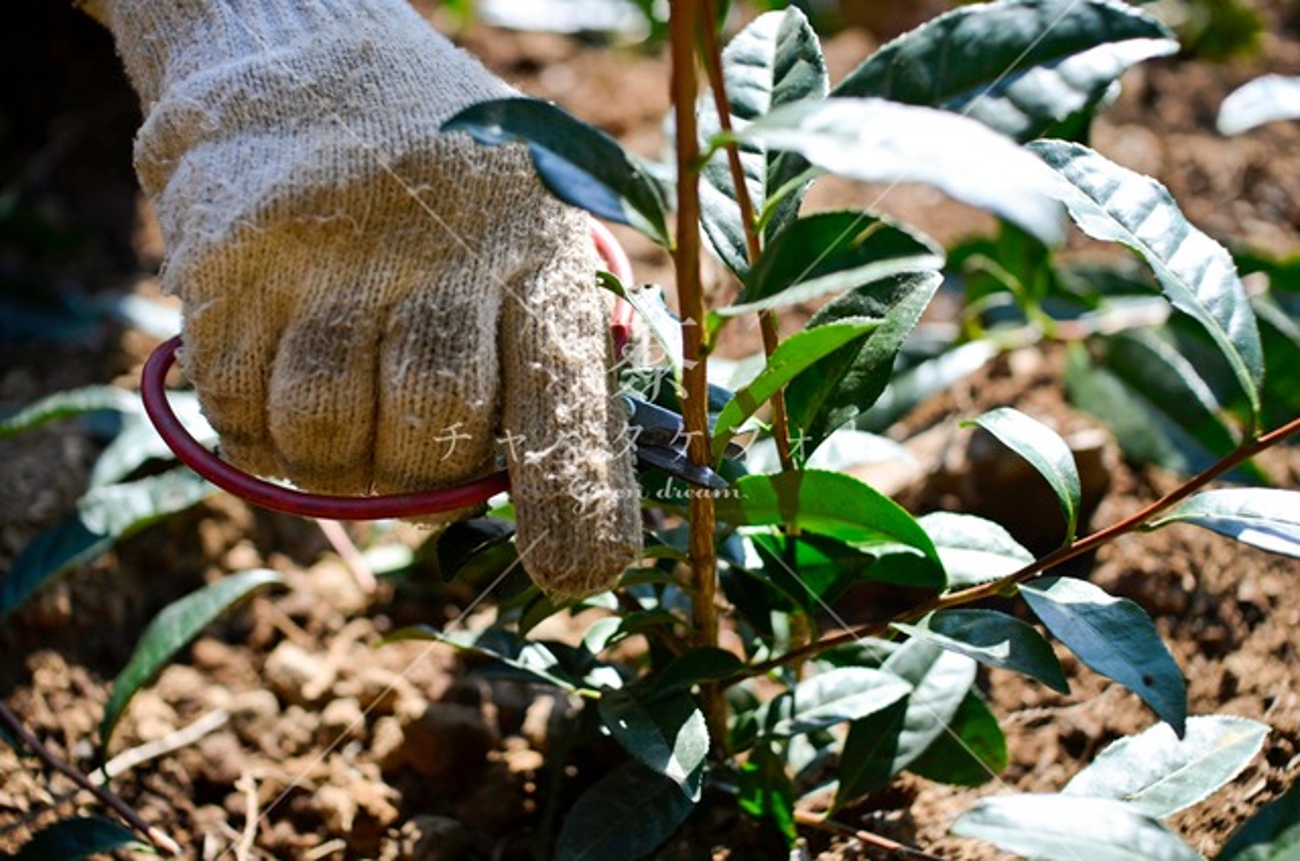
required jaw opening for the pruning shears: 9.4 centimetres.
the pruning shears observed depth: 59.2 centimetres.
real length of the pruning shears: 15.7 centimetres.
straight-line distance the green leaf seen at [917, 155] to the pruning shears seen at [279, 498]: 20.5 centimetres.
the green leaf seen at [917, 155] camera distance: 50.6 centimetres.
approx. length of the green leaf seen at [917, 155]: 7.5 centimetres.
